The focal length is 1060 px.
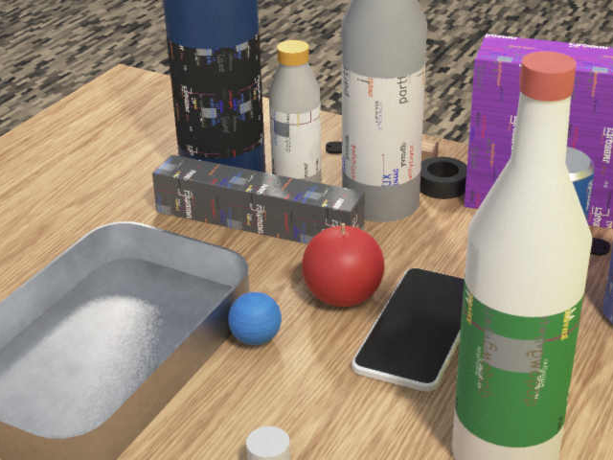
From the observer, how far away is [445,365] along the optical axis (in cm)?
82.3

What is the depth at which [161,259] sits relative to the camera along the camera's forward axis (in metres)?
0.948

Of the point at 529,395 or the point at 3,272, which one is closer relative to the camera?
the point at 529,395

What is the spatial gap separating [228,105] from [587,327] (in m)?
0.391

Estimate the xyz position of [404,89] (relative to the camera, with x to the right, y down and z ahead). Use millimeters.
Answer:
(87, -125, 937)

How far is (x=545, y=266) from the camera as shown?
2.038ft

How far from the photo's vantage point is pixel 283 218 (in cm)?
97.5

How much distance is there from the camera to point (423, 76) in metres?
0.953

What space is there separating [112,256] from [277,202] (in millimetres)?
156

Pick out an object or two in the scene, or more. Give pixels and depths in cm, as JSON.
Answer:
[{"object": "tray", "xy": [88, 346], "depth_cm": 85.9}, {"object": "phone", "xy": [415, 332], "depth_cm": 85.6}, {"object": "box", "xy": [254, 199], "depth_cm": 97.6}]

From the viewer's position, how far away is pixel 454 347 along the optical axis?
841 millimetres

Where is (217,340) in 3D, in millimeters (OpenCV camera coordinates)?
(-71, 89, 853)

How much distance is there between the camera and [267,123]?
3.885ft

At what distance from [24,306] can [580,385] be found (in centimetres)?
45.0

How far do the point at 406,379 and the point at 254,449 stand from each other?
5.63 inches

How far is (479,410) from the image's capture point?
2.288 feet

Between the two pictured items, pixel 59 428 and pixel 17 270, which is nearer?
pixel 59 428

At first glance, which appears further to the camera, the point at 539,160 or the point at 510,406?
the point at 510,406
